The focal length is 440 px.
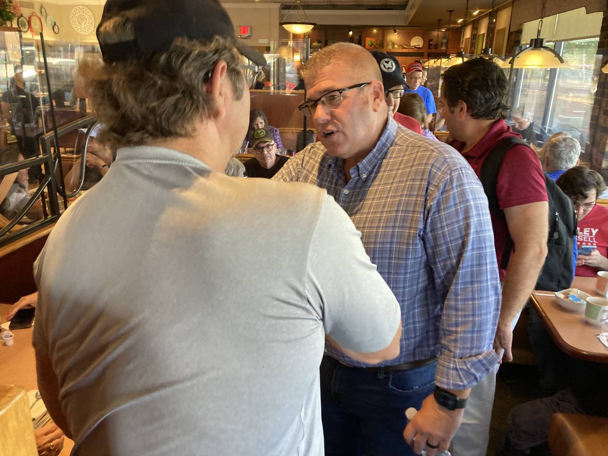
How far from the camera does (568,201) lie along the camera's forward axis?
206 centimetres

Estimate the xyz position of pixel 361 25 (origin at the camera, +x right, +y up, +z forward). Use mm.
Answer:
(1581, 5582, 12148)

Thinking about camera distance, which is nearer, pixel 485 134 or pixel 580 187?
pixel 485 134

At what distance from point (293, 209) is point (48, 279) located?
350 millimetres

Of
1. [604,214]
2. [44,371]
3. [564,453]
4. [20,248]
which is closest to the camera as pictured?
[44,371]

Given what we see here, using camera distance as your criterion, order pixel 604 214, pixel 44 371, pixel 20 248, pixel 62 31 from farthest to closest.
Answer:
pixel 62 31
pixel 604 214
pixel 20 248
pixel 44 371

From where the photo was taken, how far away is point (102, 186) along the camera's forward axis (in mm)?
592

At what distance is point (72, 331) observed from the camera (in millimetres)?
597

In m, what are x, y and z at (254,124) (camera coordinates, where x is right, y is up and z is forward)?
(-0.45, 0.95, 4.05)

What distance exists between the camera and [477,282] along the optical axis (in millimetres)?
1069

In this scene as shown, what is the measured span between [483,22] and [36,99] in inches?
376

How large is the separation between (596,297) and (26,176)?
3092 millimetres

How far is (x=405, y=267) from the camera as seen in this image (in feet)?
3.68

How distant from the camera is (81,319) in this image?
58 cm

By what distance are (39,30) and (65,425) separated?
113 inches

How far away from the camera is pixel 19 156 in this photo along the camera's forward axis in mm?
2463

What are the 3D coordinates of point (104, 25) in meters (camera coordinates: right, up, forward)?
(-0.29, 0.30, 0.64)

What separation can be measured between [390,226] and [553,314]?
144 cm

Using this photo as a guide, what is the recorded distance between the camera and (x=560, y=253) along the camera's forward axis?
2221 mm

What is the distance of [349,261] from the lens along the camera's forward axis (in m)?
0.60

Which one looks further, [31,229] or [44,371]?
[31,229]

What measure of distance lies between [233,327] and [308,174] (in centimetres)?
91
